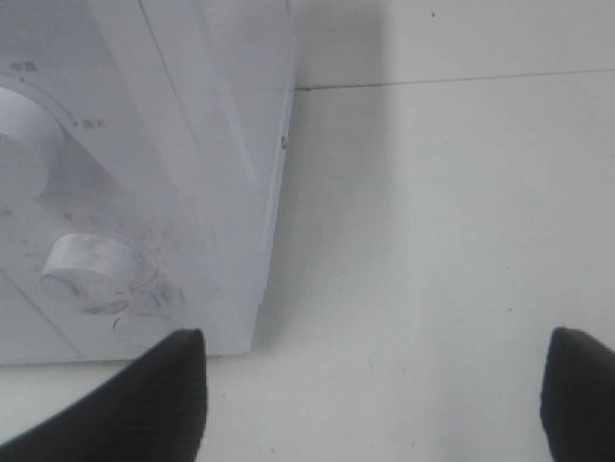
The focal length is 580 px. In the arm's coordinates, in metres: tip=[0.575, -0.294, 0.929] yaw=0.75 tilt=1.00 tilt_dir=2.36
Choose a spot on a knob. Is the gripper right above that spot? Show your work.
Knob: at (32, 136)
Where the gripper would land: below the image
Error right in the image ~ -0.108 m
Error up in the image ~ 0.087 m
Image right, in the arm's axes = (cos(yaw), sin(yaw)) = (cos(0.75), sin(0.75)) = (0.732, 0.682)
Image up, in the arm's axes = (-sin(yaw), cos(yaw)) = (-0.682, 0.732)
Move = error right * image right + error up * image up = -0.108 * (0.732, 0.682) + 0.087 * (-0.682, 0.732) = (-0.138, -0.010) m
Goal = tip + move = (0.575, -0.294) + (-0.138, -0.010) = (0.437, -0.304) m
Length of the move = sqrt((-0.138)**2 + (-0.010)**2) = 0.138 m
Lined up (within 0.02 m)? 0.138 >= 0.02, so no
